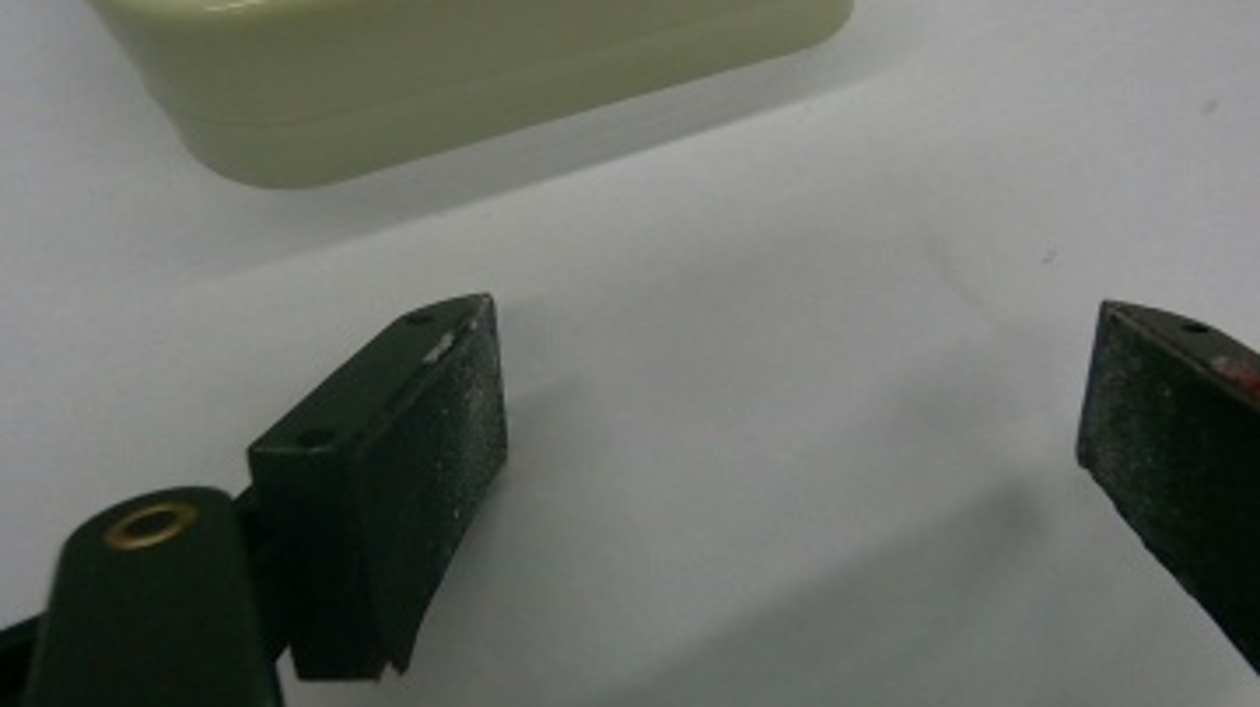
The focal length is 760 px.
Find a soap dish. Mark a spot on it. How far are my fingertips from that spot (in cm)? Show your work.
Where the fingertips would meet: pixel (782, 348), depth ~ 11.4 cm
Soap dish: pixel (337, 64), depth ~ 10.4 cm
Forward = object depth - fingertip depth = 10.4 - 11.4 = -1.0 cm
Right of the fingertips ~ -6.2 cm
Down from the fingertips ~ -4.0 cm
Distance = sqrt(forward**2 + right**2 + down**2) = sqrt((-1.0)**2 + (-6.2)**2 + (-4.0)**2) = 7.4 cm
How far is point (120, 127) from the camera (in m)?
0.121
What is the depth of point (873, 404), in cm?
11.1
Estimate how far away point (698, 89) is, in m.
0.136
